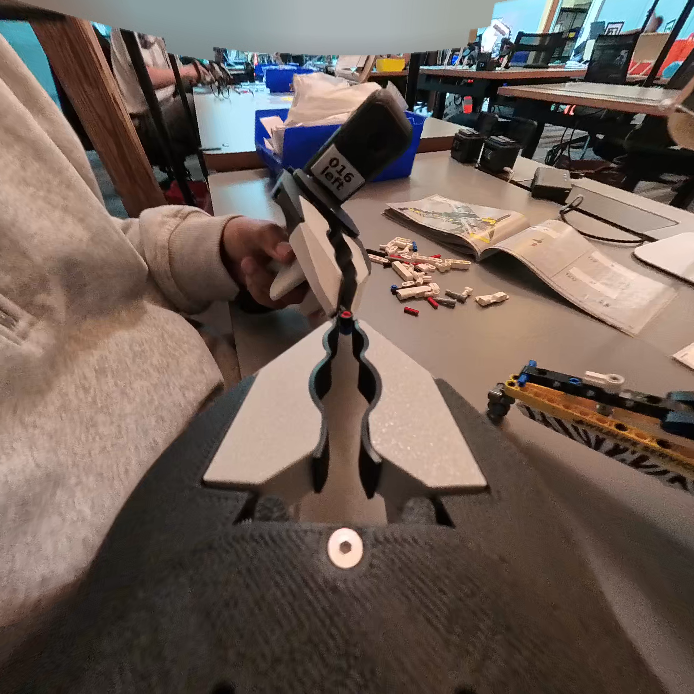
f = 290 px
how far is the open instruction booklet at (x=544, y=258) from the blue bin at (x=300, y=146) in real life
0.42 m
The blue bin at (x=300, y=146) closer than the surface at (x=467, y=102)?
yes
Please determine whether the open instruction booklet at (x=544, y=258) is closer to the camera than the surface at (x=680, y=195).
yes
